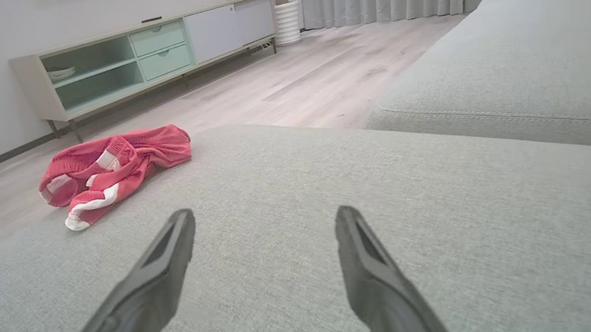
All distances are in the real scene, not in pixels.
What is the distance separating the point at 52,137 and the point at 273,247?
2.372 m

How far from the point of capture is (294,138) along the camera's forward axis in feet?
1.541

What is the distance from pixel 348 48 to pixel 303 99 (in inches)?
47.38

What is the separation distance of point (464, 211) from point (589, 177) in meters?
0.106

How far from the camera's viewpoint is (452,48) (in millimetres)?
770

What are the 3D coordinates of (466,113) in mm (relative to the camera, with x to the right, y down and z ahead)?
(251, -76, 548)

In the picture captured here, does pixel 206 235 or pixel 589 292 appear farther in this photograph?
pixel 206 235

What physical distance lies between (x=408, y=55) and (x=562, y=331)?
2.375 meters

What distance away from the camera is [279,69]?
262.4 cm

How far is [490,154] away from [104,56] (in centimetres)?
221.4

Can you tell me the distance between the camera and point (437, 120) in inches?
22.26

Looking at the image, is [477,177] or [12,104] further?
[12,104]

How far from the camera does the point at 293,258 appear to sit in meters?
0.247

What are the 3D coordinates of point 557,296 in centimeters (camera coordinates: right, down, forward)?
(13.5, 6.8, 18.7)

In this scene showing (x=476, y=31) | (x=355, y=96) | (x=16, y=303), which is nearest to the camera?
(x=16, y=303)

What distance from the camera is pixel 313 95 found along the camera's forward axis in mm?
1917

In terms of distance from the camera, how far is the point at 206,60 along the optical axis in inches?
102.49

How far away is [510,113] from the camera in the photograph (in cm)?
52.1

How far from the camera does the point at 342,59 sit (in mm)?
2542

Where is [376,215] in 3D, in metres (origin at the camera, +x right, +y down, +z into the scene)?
(0.061, 0.038, 0.272)

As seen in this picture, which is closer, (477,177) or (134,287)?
(134,287)

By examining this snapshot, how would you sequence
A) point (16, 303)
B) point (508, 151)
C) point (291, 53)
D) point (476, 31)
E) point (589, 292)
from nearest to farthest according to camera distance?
point (589, 292)
point (16, 303)
point (508, 151)
point (476, 31)
point (291, 53)

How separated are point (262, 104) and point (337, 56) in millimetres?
986
